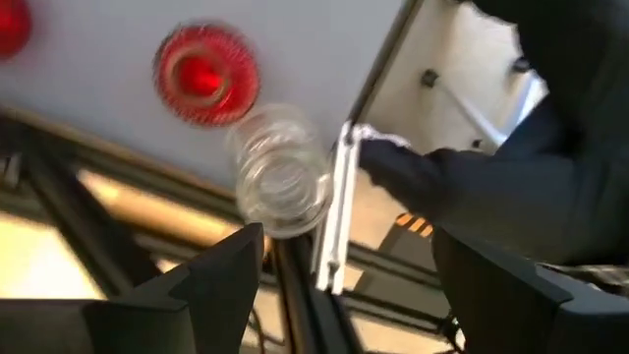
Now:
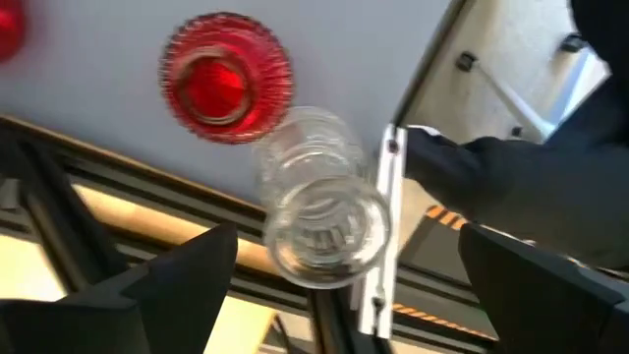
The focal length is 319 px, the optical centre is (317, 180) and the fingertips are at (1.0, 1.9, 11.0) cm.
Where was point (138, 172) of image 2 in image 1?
[125, 159]
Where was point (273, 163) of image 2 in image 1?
[243, 145]
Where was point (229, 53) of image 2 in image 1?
[210, 54]
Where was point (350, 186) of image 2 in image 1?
[304, 160]
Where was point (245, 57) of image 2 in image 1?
[222, 58]
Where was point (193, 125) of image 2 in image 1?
[177, 108]
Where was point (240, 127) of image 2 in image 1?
[216, 110]
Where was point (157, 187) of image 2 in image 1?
[141, 172]
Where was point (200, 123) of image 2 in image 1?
[186, 103]
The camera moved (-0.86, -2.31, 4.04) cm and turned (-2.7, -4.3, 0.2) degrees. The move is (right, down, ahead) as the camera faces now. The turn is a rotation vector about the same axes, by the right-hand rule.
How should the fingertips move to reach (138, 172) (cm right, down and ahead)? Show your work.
In image 1: (125, 159)
Lens distortion: small
Corrected for the turn = (125, 159) rotated by (2.7, 4.3, -0.2) degrees = (155, 146)
Parallax in y = 146 - 172 = -26 px
Pixels from centre = 146 - 180 = -34 px
Depth = (focal length * move down - pixels from centre * move ahead) / parallax = (319 * (-2.31) - (-34) * 4.04) / (-26) = (-736.89 - (-137.36)) / (-26) = -599.53 / (-26) = 23.1 cm
Right of the camera = (x - centre x) * depth / focal length = (138 - 317) * 23.1 / 319 = -13.0 cm
Down from the camera = (y - centre y) * depth / focal length = (172 - 180) * 23.1 / 319 = -0.6 cm
Offset = (right, down, depth) - fingertips = (-13.0, -0.6, 23.1) - (1.0, 1.9, 11.0) = (-14.0, -2.5, 12.1) cm
Would closing now pinch that exact spot? no
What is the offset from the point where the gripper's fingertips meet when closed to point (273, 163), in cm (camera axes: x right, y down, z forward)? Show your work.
In image 1: (243, 145)
Lens distortion: small
Corrected for the turn = (243, 145) rotated by (2.7, 4.3, -0.2) degrees = (267, 131)
Parallax in y = 131 - 163 = -32 px
Pixels from centre = 131 - 180 = -49 px
Depth = (focal length * move down - pixels from centre * move ahead) / parallax = (319 * (-2.31) - (-49) * 4.04) / (-32) = (-736.89 - (-197.96)) / (-32) = -538.93 / (-32) = 16.8 cm
Right of the camera = (x - centre x) * depth / focal length = (273 - 317) * 16.8 / 319 = -2.3 cm
Down from the camera = (y - centre y) * depth / focal length = (163 - 180) * 16.8 / 319 = -0.9 cm
Offset = (right, down, depth) - fingertips = (-2.3, -0.9, 16.8) - (1.0, 1.9, 11.0) = (-3.3, -2.8, 5.8) cm
Would closing now pinch that exact spot? no
